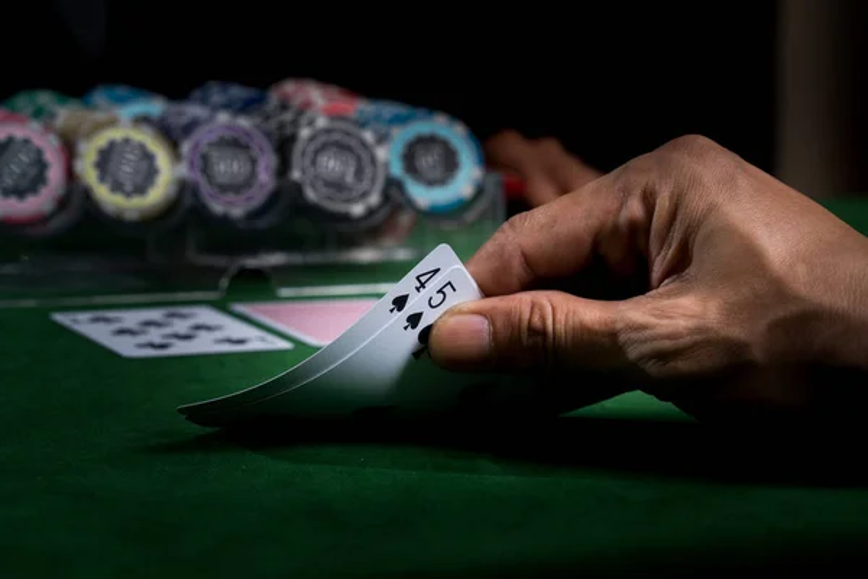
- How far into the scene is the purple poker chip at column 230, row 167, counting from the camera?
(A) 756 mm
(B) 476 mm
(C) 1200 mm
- A
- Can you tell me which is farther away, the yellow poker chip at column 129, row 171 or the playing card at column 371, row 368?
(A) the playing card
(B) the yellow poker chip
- B
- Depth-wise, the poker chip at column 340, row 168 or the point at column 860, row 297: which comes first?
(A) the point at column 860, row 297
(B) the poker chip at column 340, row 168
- A
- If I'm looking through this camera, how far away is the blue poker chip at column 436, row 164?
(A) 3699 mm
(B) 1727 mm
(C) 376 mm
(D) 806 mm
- D
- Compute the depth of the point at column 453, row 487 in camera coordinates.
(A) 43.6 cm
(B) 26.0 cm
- A
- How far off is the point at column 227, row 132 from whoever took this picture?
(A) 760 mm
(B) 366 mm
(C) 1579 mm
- A
